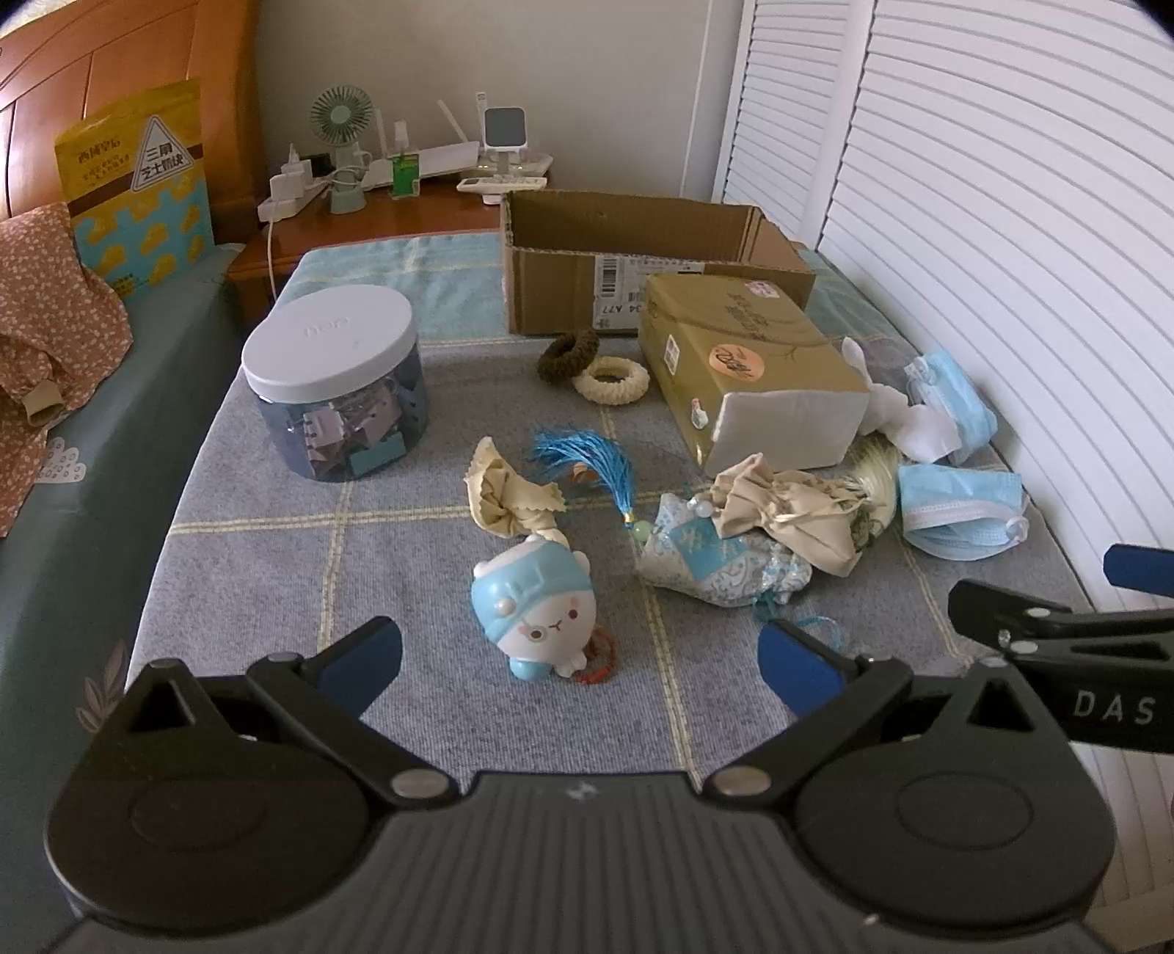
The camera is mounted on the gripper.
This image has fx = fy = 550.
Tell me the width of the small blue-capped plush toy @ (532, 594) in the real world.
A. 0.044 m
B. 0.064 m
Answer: A
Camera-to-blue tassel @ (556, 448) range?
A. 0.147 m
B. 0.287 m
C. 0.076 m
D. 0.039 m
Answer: B
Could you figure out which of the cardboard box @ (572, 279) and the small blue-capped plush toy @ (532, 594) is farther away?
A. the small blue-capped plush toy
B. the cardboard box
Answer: B
